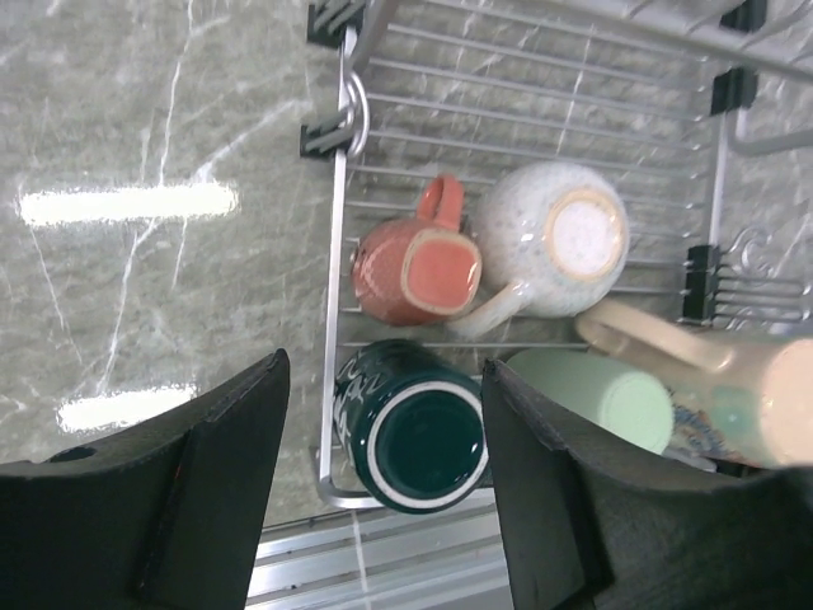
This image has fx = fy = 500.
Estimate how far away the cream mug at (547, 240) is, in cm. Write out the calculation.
True size ≈ 9.0 cm
Edges: (532, 314), (564, 163)
Size in pixels = sqrt((564 - 532)^2 + (314 - 163)^2) = 154 px
Depth = focal length * true size / size in pixels = 500 * 9.0 / 154 = 29.2 cm
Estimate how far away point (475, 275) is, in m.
0.262
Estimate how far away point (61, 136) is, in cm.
31.7
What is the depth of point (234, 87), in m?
0.343
